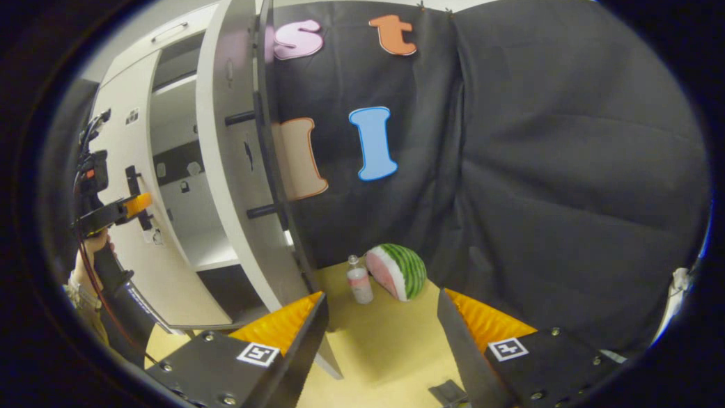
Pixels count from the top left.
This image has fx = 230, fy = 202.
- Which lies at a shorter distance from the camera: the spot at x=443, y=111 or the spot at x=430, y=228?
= spot at x=443, y=111
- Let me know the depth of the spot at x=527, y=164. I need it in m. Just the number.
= 0.573
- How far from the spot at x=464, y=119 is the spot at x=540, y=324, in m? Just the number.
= 1.063
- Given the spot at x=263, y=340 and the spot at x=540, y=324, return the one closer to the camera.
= spot at x=263, y=340
